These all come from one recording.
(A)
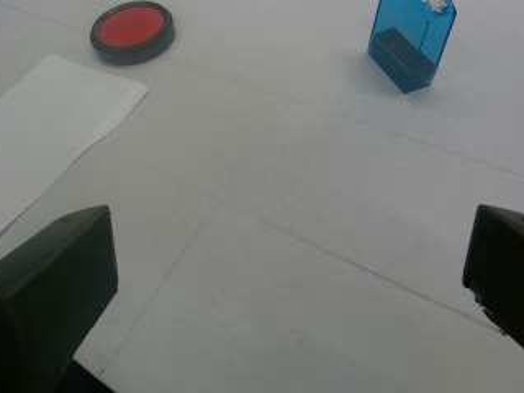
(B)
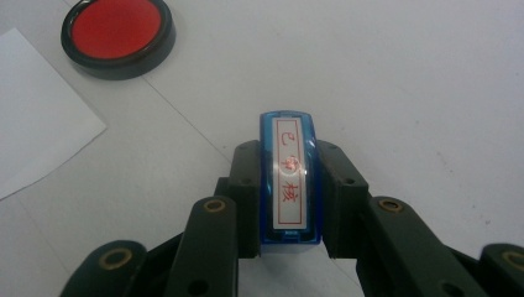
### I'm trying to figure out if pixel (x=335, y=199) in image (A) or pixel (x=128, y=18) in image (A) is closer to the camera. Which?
Pixel (x=335, y=199) in image (A).

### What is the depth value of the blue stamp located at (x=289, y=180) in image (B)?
8.6 cm.

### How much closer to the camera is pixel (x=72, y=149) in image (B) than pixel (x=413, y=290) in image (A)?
2.6 cm.

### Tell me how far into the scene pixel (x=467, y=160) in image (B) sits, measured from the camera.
15.2 cm.

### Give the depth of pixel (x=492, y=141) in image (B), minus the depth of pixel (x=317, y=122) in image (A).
-8.0 cm.

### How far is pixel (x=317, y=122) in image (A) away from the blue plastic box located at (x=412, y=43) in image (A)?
7.4 cm.

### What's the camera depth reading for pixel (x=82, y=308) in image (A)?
7.4 cm.

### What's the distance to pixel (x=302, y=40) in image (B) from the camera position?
18.3 cm.

